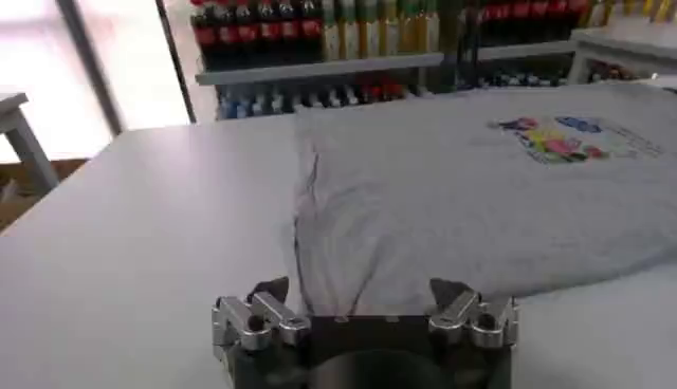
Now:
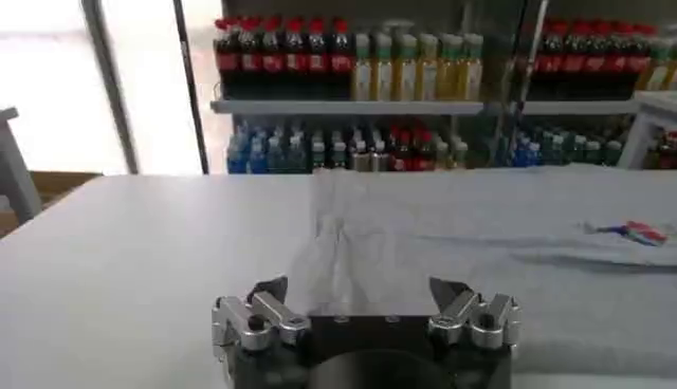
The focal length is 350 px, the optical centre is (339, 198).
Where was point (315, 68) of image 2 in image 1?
[288, 34]
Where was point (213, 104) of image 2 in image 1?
[197, 77]
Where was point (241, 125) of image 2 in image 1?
[225, 96]
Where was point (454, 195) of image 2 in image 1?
[398, 115]
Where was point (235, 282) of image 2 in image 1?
[246, 173]
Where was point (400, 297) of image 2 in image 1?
[353, 169]
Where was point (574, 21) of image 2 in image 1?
out of view
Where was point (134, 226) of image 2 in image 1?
[167, 154]
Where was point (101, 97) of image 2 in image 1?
[84, 84]
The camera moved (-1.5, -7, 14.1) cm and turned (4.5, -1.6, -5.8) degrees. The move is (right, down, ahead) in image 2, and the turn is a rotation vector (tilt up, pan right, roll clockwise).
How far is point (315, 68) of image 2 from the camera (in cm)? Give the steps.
In image 1: (288, 34)
Lens distortion: small
With the camera's turn undone = (288, 34) rotated by (-4.5, 1.6, 5.8) degrees = (314, 63)
Disparity in y = 63 - 68 = -5 px, too small to triangulate
Depth: about 109.6 cm
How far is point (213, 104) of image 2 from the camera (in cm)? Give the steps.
In image 1: (197, 77)
Lens distortion: small
With the camera's turn undone = (197, 77) rotated by (-4.5, 1.6, 5.8) degrees = (223, 95)
Disparity in x = 223 - 213 = 10 px
Pixels from centre = 223 - 339 = -116 px
Depth = (focal length * move right - pixels from centre * move ahead) / disparity = (350 * (-1.5) - (-116) * 14.1) / 10 = (-525 - (-1635.6)) / 10 = 1110.6 / 10 = 111.1 cm
